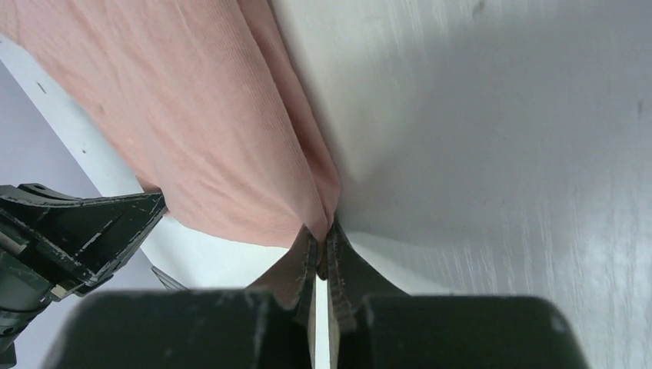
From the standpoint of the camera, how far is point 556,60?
66mm

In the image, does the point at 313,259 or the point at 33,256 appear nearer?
the point at 313,259

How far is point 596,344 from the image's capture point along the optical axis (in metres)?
0.10

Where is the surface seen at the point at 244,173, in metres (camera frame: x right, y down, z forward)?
(-0.039, -0.005, 0.163)

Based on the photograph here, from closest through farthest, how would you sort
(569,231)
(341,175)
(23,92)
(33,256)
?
(569,231) < (341,175) < (33,256) < (23,92)

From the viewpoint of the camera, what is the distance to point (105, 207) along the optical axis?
0.27 meters

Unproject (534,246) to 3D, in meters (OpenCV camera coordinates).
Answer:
(0.058, 0.017, 0.091)

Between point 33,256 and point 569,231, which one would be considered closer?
point 569,231

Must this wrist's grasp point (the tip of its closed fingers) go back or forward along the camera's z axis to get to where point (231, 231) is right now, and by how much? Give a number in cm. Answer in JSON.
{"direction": "forward", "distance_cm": 7.0}

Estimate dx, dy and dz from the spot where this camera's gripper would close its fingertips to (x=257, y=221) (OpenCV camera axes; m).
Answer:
(-0.036, 0.003, 0.038)

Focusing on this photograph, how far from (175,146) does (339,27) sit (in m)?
0.15

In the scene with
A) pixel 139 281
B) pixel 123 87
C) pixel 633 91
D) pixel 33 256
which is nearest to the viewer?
pixel 633 91

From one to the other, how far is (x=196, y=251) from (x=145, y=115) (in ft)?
0.60

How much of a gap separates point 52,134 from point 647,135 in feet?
2.42

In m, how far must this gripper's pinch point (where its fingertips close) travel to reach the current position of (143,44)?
0.12

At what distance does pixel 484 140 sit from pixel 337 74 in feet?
0.15

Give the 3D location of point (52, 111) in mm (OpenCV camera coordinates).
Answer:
(-396, -105, 485)

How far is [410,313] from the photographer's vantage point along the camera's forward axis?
0.03 metres

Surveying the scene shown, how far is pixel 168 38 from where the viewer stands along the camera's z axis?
0.14 meters

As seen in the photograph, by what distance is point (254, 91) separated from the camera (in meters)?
0.12

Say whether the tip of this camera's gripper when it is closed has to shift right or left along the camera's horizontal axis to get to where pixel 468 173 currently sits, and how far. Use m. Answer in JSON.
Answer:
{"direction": "right", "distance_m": 0.042}

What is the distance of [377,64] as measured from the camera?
0.09 meters

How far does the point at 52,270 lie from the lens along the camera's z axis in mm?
246

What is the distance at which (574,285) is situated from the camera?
0.09 meters

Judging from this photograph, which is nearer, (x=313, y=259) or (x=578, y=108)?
(x=578, y=108)

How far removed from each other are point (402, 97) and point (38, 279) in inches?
11.32

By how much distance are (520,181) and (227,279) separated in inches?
11.48
